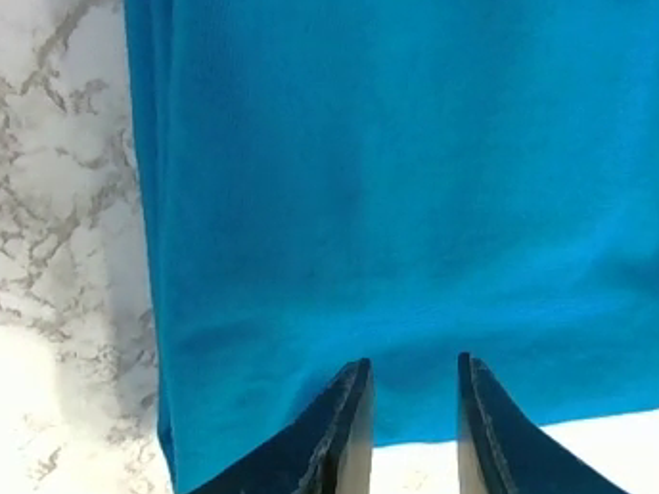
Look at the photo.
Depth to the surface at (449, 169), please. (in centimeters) About 16.6 centimeters.
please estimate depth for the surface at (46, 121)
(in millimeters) About 139 millimeters.
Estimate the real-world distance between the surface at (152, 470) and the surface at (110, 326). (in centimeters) About 4.9 centimeters.
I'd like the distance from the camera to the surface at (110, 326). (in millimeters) About 167 millimeters.
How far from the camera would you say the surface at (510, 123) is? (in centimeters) About 16.5 centimeters.
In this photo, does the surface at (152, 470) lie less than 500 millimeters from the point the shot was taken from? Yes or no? Yes.
